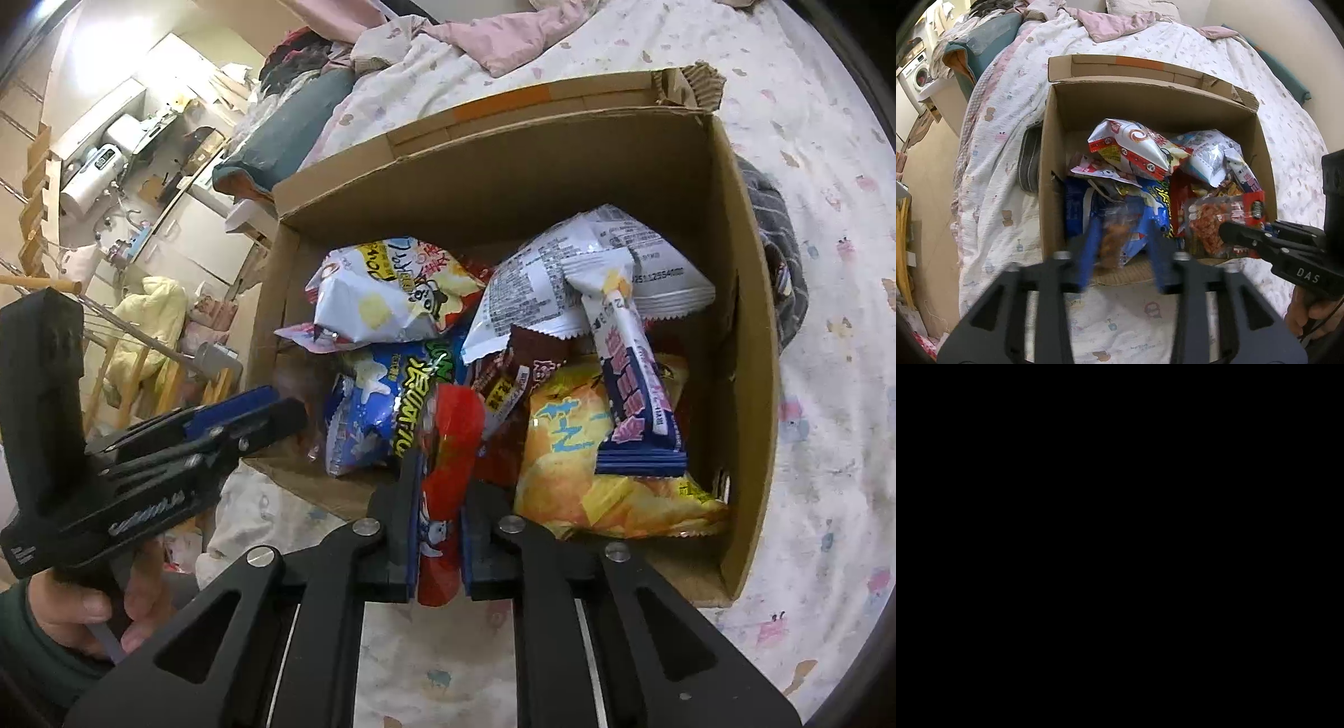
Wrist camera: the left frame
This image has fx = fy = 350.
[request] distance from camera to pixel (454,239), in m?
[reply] 0.236m
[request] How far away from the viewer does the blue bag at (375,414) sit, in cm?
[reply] 17.6cm
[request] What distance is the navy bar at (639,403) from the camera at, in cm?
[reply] 8.8cm
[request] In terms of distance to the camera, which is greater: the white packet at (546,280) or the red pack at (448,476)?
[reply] The white packet
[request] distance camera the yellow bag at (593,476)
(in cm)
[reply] 9.4cm
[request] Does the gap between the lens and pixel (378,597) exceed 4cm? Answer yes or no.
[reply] Yes
